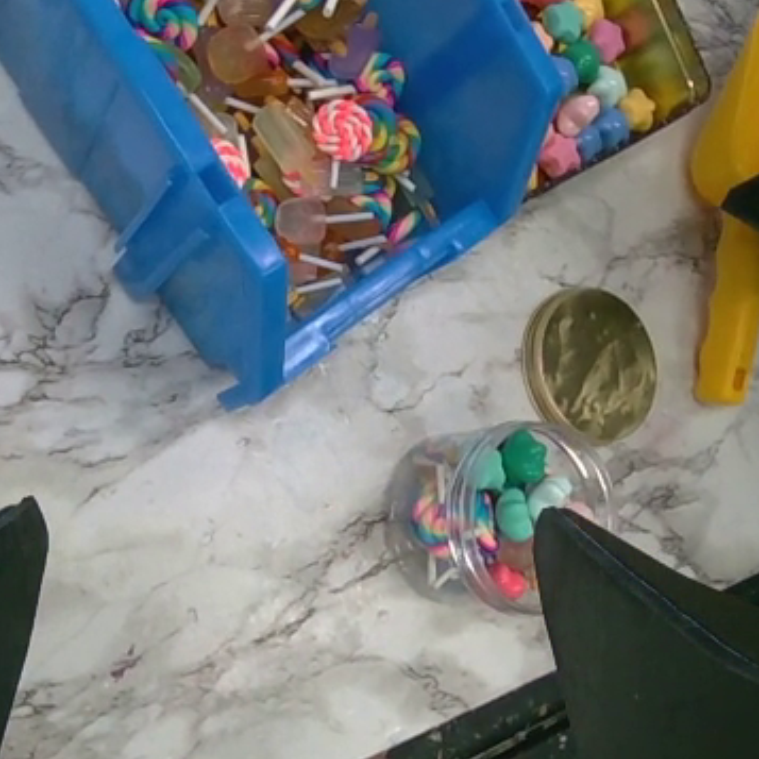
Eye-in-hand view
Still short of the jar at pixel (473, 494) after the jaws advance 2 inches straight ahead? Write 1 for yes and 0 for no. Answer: 1
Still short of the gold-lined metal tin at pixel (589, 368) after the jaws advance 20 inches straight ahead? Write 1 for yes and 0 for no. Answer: 0
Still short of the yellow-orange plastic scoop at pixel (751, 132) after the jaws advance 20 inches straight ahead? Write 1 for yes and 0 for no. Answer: 0
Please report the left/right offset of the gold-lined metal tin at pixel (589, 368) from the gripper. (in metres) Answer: right: 0.145 metres
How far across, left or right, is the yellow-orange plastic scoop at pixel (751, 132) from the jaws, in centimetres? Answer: right: 24.7 centimetres
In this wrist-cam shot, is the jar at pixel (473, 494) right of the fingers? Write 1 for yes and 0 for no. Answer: 1
